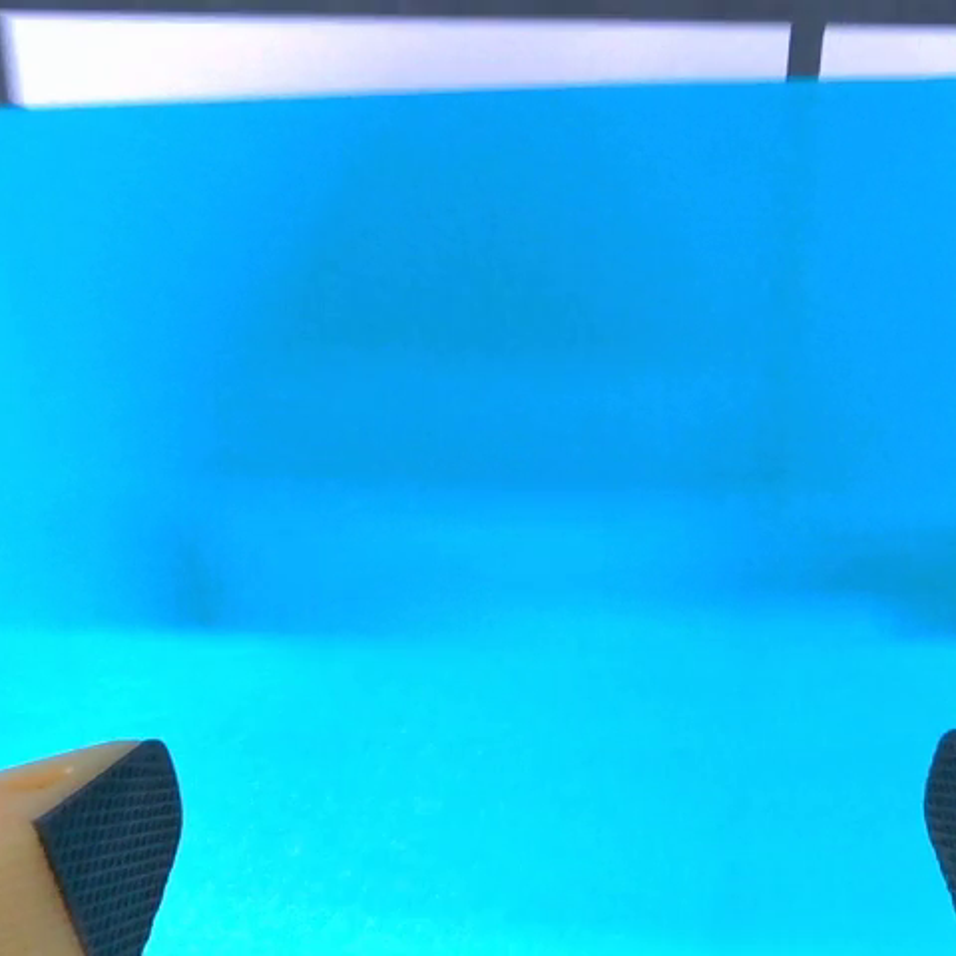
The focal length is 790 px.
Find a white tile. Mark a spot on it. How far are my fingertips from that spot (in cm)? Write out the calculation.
Where the fingertips would meet: at (550, 776), depth ≈ 9.3 cm
White tile: at (70, 58), depth ≈ 9.7 cm
Forward = object depth - fingertip depth = 9.7 - 9.3 = 0.4 cm
Right of the fingertips ≈ -5.9 cm
Down from the fingertips ≈ -8.8 cm
Straight-line distance = √(forward² + right² + down²) = √(0.4² + (-5.9)² + (-8.8)²) = 10.6 cm
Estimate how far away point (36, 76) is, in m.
0.097
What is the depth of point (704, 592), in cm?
11.1
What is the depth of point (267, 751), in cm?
12.0
